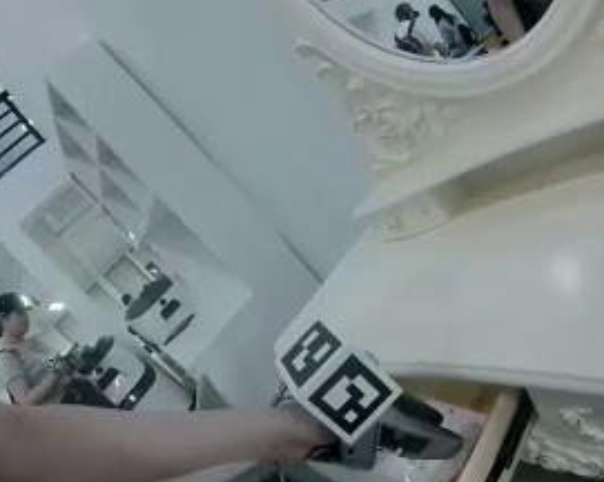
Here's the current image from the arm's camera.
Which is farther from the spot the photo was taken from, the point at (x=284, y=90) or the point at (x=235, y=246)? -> point at (x=235, y=246)
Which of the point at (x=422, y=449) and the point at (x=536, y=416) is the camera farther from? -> point at (x=536, y=416)
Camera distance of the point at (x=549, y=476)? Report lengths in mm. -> 317
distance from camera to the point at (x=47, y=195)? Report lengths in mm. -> 2698
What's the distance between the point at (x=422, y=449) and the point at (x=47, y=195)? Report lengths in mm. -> 3525
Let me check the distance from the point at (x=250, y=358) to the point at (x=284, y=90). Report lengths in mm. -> 928
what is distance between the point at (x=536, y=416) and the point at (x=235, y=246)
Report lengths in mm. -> 1081
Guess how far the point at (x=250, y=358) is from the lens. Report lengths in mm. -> 1222
